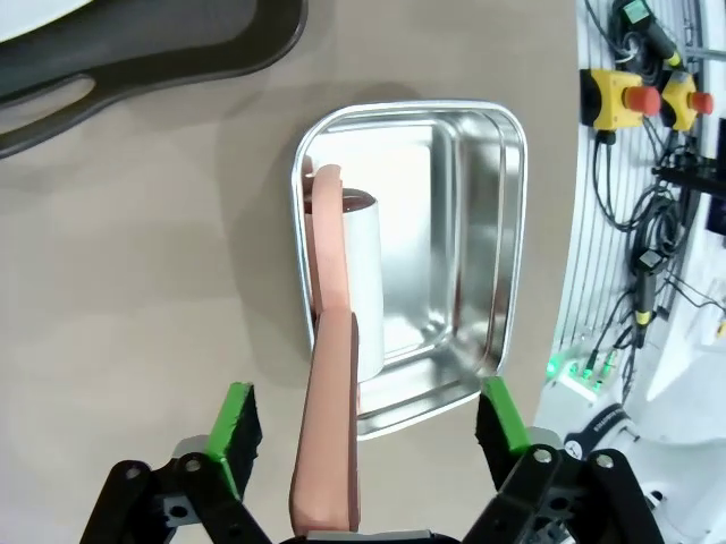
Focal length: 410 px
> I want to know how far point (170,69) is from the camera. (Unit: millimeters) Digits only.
155
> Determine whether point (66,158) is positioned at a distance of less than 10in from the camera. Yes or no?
yes
